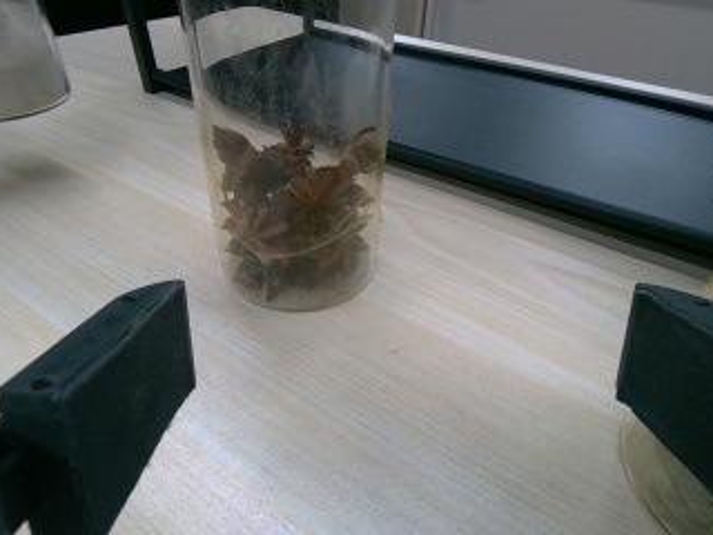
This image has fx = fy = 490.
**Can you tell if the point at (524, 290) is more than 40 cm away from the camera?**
Nope

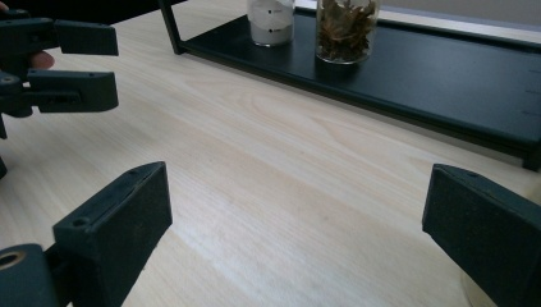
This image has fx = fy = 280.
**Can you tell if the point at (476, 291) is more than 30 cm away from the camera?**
Nope

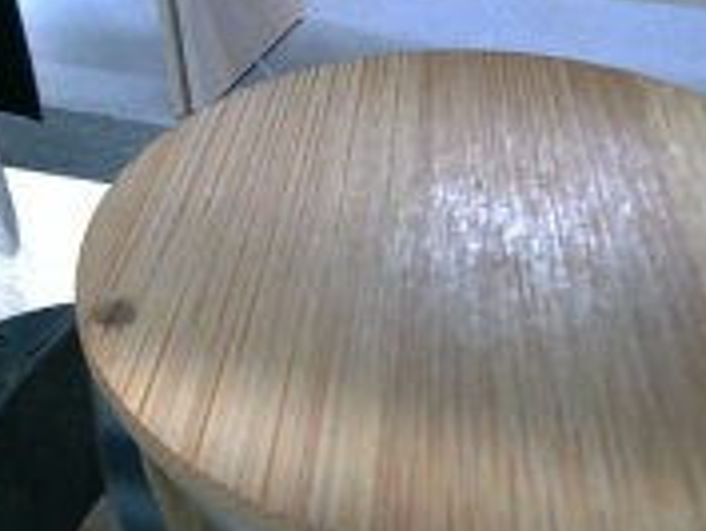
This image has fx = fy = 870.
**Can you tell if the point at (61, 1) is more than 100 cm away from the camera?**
Yep

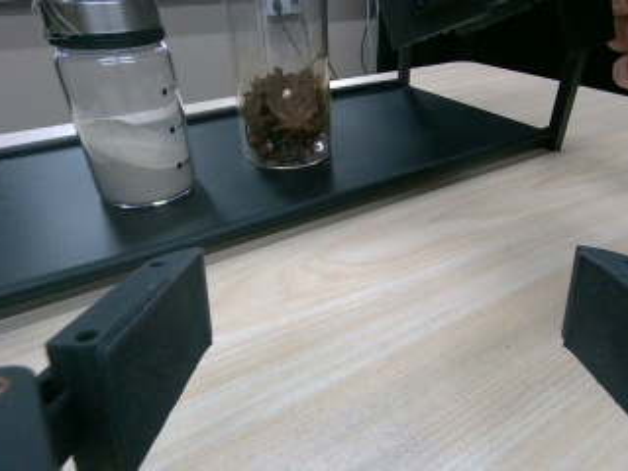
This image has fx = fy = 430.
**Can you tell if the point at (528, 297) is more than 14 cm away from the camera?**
Yep

